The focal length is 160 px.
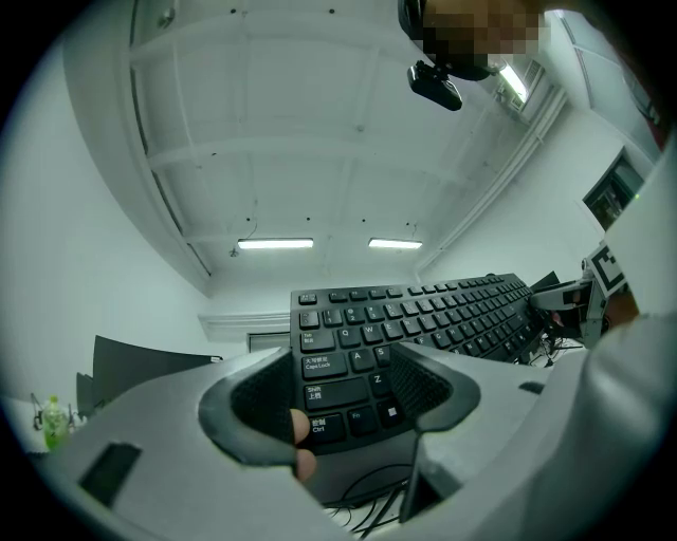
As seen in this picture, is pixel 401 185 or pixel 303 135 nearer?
pixel 303 135

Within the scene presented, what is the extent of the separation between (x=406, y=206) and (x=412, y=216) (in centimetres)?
35.2

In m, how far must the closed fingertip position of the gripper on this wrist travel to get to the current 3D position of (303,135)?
2.397

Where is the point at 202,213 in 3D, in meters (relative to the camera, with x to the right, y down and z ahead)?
(-2.471, -0.985, 2.260)

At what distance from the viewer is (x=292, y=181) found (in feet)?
7.371

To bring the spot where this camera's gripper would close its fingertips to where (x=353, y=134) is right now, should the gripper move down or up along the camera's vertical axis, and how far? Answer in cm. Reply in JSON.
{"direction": "up", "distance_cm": 186.9}

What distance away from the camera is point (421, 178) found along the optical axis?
98.13 inches

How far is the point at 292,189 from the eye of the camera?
2.370 metres

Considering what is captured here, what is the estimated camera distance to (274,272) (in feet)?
12.072

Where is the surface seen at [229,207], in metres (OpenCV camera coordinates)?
(-1.919, -1.056, 2.332)

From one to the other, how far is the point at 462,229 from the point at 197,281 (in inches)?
230.60

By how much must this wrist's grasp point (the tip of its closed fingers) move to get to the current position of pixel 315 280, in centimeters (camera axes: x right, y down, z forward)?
(-60.2, 22.9, 367.2)

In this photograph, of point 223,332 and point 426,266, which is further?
point 426,266

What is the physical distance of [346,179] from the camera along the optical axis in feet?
7.755

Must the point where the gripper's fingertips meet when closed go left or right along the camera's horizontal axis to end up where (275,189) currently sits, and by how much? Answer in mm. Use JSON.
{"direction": "left", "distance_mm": 1045}

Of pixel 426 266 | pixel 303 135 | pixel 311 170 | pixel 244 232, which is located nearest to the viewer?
pixel 303 135

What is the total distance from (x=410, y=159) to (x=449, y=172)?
872 mm

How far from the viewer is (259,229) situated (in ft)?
9.431

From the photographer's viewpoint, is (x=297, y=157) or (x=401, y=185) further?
(x=401, y=185)

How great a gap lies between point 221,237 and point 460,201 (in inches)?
198.77

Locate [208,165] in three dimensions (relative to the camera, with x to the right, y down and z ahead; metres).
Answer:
(-1.897, -1.496, 1.674)

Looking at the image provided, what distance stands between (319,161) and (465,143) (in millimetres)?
2477

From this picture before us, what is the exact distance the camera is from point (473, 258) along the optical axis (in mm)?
2841

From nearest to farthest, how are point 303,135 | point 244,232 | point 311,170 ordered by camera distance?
point 303,135 → point 311,170 → point 244,232

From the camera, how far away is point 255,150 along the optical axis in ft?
5.401

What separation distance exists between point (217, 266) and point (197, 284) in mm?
713

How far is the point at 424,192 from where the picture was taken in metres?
2.776
